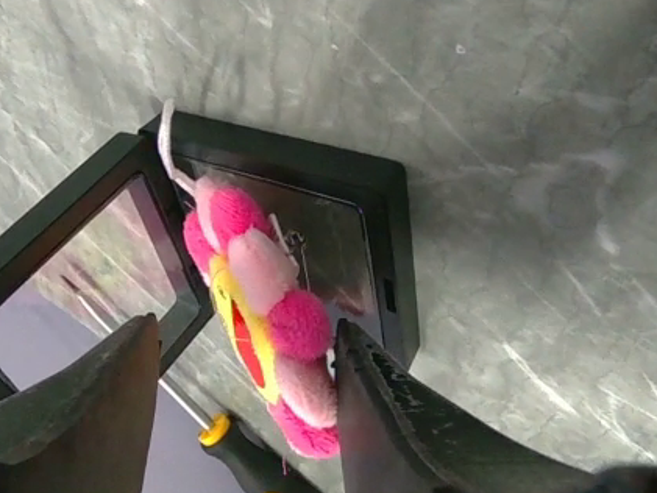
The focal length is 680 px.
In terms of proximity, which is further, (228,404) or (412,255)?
(228,404)

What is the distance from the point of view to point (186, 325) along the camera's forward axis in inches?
8.42

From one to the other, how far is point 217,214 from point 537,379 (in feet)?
0.30

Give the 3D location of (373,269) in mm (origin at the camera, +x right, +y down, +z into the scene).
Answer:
(10, 5, 156)

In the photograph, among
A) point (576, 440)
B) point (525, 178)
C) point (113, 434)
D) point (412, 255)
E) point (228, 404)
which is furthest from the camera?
point (228, 404)

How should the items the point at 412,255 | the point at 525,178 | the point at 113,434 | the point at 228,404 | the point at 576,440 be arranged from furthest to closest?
the point at 228,404 → the point at 576,440 → the point at 412,255 → the point at 525,178 → the point at 113,434

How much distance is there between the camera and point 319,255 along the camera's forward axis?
16.4 cm

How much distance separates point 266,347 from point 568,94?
81 mm

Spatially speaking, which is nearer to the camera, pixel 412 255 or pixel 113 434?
pixel 113 434

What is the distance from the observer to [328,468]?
30.6 centimetres

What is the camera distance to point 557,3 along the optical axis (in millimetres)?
104

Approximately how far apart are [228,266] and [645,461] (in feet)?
0.38

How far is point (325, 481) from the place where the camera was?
1.044 feet

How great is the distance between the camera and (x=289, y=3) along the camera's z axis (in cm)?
12.8

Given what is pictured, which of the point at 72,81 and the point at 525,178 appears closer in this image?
the point at 525,178

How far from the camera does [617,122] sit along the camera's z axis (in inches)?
4.44

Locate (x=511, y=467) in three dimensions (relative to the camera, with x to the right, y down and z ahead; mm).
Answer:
(19, 24, 73)

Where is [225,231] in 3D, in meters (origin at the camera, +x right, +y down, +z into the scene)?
(-0.024, -0.003, 0.154)

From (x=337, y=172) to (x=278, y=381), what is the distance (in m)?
0.05

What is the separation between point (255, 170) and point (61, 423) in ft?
0.28

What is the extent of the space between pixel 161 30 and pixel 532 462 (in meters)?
0.12

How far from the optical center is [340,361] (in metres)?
0.13

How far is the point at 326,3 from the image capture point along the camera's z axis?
124 mm
